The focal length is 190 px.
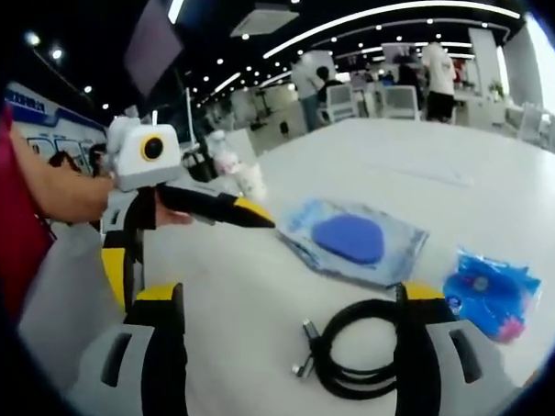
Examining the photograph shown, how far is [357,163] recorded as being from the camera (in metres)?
0.473

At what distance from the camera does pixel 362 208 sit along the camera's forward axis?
287mm

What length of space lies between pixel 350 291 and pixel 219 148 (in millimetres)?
415

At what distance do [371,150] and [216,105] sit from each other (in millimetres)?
5186

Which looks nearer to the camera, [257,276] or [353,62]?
[257,276]

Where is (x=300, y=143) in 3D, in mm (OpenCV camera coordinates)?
(95, -271, 786)

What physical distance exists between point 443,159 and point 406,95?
6.760 ft

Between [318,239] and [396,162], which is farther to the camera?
[396,162]

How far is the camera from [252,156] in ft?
7.244

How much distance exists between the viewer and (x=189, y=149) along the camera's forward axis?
27.06 inches

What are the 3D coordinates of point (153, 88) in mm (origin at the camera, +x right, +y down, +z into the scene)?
(-622, -574, 679)

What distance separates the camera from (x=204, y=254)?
1.098 ft

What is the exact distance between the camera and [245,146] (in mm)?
2121

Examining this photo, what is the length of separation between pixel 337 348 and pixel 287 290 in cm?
9.7

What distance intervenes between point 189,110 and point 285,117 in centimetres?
466.6

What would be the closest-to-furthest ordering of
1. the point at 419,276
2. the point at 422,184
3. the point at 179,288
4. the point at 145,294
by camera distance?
the point at 145,294 → the point at 179,288 → the point at 419,276 → the point at 422,184

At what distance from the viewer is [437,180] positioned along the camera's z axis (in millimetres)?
300

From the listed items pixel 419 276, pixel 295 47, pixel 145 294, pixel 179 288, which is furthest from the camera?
pixel 295 47

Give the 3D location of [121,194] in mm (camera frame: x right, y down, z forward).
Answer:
(-158, -12, 150)

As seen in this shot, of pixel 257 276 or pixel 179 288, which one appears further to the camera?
pixel 257 276

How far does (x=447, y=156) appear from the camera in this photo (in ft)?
1.177

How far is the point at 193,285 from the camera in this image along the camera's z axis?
0.274 metres

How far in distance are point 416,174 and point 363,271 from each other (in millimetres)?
284
